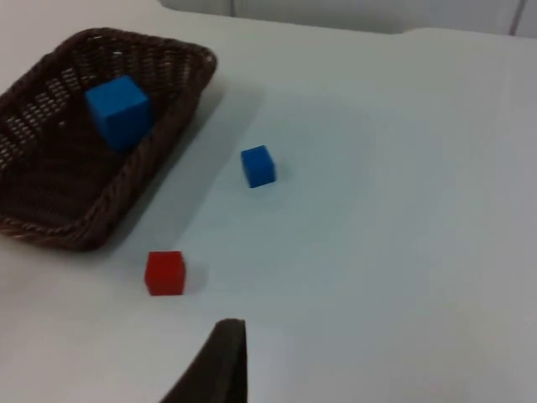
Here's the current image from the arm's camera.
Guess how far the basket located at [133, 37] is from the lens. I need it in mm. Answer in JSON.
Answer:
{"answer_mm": 617}
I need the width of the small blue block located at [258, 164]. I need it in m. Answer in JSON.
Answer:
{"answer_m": 0.032}
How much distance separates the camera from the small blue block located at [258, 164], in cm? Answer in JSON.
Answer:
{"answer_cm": 52.2}
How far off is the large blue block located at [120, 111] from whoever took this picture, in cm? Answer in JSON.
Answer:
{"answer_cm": 53.0}
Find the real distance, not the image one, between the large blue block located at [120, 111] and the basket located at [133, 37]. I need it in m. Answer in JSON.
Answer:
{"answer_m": 0.138}
